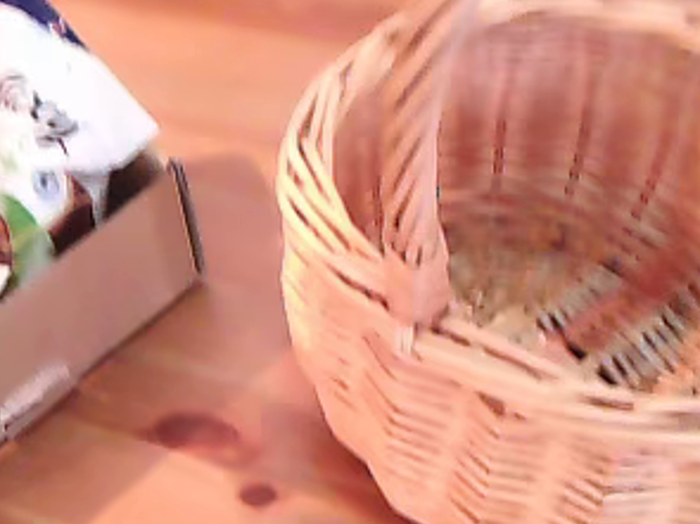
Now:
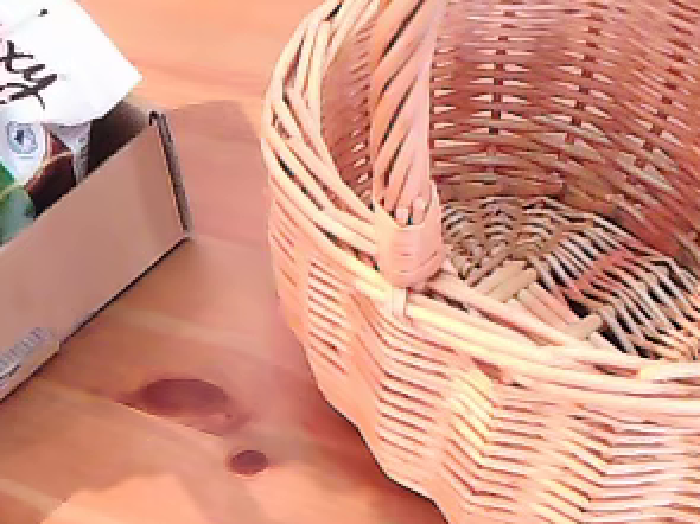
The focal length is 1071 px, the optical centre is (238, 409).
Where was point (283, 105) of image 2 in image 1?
[297, 155]
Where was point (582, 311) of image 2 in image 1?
[581, 354]
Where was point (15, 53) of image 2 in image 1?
[40, 104]
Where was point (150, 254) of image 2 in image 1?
[166, 296]
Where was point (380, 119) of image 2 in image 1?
[391, 169]
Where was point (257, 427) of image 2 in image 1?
[267, 462]
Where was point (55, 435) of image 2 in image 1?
[72, 467]
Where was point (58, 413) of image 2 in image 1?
[74, 447]
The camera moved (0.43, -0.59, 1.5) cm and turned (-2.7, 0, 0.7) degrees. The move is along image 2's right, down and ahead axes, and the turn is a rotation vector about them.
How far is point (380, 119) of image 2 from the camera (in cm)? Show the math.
Match in image 1: (391, 169)
Lens distortion: small
With the camera's turn undone = (391, 169) rotated by (2.7, 0, -0.7) degrees = (390, 114)
Disparity in x = 390 - 380 = 10 px
Pixels from centre = 390 - 238 = 152 px
Depth = (focal length · move right - pixels from centre · move ahead) / disparity = (1071 · 0.43 - 152 · 1.5) / 10 = (460.53 - 228) / 10 = 232.53 / 10 = 23.3 cm
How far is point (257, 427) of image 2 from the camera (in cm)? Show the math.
Match in image 1: (267, 462)
Lens distortion: small
With the camera's turn undone = (267, 462) rotated by (2.7, 0, -0.7) degrees = (267, 411)
Disparity in y = 411 - 427 = -16 px
Pixels from centre = 411 - 409 = 2 px
Depth = (focal length · move down - pixels from centre · move ahead) / disparity = (1071 · (-0.59) - 2 · 1.5) / (-16) = (-631.89 - 3) / (-16) = -634.89 / (-16) = 39.7 cm
